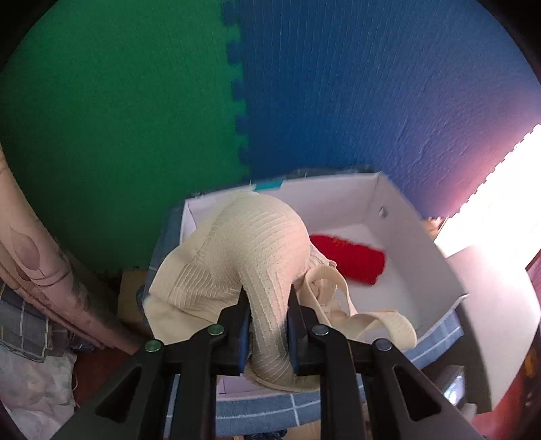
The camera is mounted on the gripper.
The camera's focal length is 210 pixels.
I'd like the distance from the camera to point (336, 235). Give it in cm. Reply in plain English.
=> The distance from the camera to point (336, 235) comes out to 33.8 centimeters.
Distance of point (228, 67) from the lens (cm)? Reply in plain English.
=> By my estimate, point (228, 67) is 25.6 centimeters from the camera.
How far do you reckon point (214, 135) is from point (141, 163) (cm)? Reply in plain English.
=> Going straight from point (214, 135) to point (141, 163) covers 17.0 centimeters.
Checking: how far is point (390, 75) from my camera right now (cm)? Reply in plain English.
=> In camera coordinates, point (390, 75) has a depth of 26.5 centimeters.
